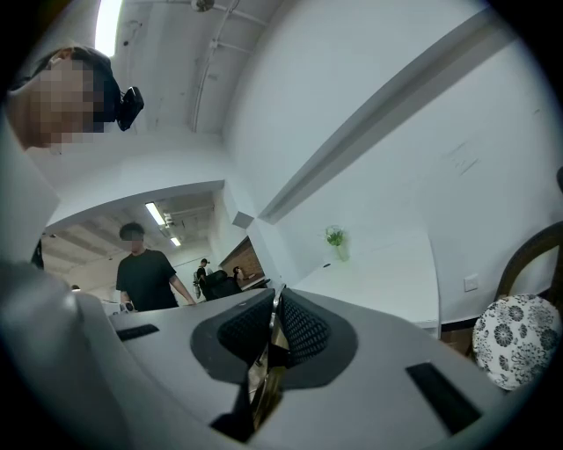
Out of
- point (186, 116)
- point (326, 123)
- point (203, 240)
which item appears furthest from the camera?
point (203, 240)

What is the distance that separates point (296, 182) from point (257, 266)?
2.122m

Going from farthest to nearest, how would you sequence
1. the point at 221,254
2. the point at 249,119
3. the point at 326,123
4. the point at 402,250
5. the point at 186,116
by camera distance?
the point at 221,254 > the point at 186,116 > the point at 249,119 > the point at 326,123 > the point at 402,250

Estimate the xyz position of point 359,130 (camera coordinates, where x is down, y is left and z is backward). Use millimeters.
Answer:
(-585, -486, -658)

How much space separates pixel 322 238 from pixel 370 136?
0.844 meters

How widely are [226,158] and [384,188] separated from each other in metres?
2.058

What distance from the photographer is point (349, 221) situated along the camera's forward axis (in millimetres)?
895

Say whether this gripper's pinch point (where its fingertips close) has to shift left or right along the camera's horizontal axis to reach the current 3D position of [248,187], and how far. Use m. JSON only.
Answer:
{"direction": "left", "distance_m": 0.407}

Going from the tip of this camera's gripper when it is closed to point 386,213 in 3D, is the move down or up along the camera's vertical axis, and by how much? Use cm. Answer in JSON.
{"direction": "up", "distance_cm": 11.9}

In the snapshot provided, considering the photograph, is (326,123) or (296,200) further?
(296,200)

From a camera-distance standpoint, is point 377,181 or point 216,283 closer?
point 377,181

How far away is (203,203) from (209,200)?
22.3 cm

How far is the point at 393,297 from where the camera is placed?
1.063 feet

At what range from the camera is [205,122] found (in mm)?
1646

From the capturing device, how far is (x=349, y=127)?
0.641m

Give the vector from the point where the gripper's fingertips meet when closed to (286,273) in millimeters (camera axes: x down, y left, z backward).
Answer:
(534, -64, -1397)

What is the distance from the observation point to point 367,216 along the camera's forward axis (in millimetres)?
784

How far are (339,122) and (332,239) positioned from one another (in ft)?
2.444

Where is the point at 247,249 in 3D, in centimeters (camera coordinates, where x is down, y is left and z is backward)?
(55.6, 74.3, -284.0)

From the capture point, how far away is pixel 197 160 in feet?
5.258

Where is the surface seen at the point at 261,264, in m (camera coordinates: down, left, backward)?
(0.584, 0.280, -1.827)

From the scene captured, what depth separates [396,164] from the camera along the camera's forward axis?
567mm

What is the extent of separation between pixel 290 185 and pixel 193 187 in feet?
4.382

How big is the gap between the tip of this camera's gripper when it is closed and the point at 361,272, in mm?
695

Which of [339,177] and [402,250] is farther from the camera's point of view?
[339,177]

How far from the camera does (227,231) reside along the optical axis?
3.129 meters

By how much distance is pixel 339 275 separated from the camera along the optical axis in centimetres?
73.3
